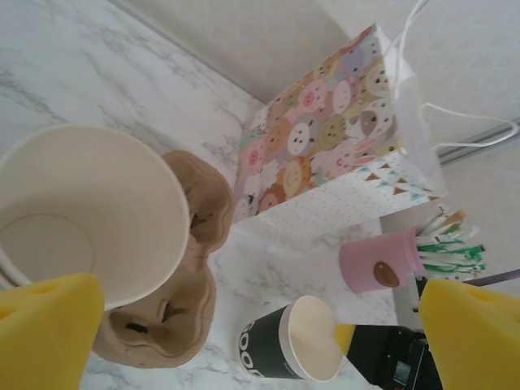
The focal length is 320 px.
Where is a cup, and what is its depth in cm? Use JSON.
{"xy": [289, 344], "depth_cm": 32.0}
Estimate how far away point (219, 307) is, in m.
0.418
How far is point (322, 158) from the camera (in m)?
0.380
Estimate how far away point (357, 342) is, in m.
0.332
